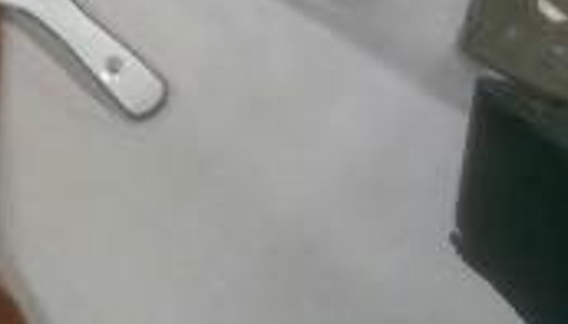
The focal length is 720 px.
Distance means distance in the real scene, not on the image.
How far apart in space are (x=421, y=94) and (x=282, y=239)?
0.242 ft

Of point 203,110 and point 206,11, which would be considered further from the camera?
point 206,11

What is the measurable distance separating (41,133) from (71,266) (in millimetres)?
51

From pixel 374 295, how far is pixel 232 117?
0.075 meters

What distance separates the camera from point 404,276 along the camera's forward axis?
0.227 m

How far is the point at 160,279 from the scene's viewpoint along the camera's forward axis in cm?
22.1

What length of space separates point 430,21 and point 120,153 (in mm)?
126

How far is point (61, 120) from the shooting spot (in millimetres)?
246

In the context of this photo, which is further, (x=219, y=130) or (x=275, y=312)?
(x=219, y=130)

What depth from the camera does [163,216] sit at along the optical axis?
0.758ft

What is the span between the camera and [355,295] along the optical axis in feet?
0.731

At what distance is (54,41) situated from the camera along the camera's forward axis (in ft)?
0.866

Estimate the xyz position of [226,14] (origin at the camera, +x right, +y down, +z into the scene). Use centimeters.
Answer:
(-2.2, -5.7, 27.4)

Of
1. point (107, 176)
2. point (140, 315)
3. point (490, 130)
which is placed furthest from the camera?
point (107, 176)

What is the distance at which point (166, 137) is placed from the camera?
9.67 inches

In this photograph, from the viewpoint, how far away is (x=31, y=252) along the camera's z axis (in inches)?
8.73

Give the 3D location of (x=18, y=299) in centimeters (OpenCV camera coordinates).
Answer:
(-8.1, 4.2, 21.4)

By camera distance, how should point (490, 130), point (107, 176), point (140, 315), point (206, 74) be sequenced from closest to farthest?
1. point (490, 130)
2. point (140, 315)
3. point (107, 176)
4. point (206, 74)

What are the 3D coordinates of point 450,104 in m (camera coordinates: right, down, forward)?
(0.056, -0.021, 0.258)

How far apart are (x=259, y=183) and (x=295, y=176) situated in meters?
0.012

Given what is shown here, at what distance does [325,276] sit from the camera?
22.5cm

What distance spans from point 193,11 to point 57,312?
0.409ft

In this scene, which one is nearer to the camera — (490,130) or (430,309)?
(490,130)
